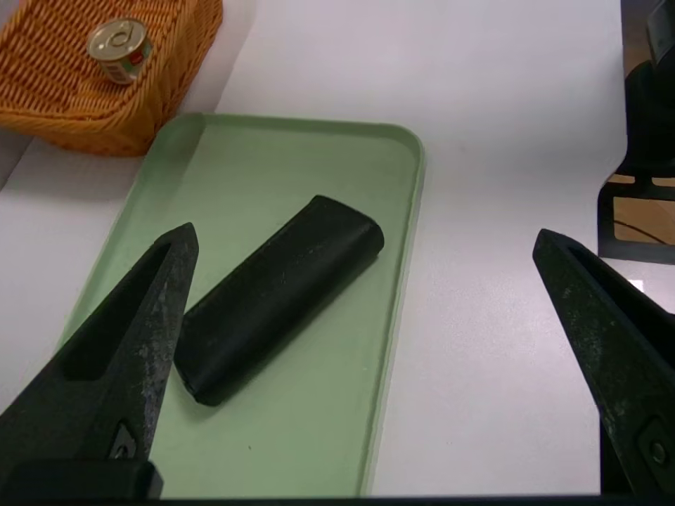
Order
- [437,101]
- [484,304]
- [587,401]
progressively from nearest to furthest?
1. [587,401]
2. [484,304]
3. [437,101]

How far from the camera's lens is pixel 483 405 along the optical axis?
0.310 meters

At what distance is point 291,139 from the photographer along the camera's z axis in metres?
0.441

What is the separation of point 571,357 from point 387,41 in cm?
35.7

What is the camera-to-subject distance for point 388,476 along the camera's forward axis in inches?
11.80

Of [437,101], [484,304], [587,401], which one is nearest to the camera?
[587,401]

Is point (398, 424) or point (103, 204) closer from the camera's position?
point (398, 424)

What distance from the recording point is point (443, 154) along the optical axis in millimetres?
406

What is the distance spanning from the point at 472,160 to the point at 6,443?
390 mm

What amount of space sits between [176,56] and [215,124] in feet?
0.241

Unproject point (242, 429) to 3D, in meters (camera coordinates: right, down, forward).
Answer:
(-0.069, 0.128, 0.327)

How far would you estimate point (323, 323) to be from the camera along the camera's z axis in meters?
0.353

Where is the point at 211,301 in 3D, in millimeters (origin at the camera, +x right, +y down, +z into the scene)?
(-94, 36, 340)

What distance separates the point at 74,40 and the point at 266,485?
511 mm

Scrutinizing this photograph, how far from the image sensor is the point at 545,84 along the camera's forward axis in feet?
1.384

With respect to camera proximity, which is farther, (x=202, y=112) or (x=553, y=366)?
(x=202, y=112)

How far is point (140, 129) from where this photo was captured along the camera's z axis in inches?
16.83

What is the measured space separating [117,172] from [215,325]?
23.4 centimetres

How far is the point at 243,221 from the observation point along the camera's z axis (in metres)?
0.407

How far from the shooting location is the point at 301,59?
0.491 metres

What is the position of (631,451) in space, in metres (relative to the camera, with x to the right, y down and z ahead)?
(0.056, 0.038, 0.086)

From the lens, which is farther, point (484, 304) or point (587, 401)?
point (484, 304)

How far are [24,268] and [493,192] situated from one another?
1.433 feet
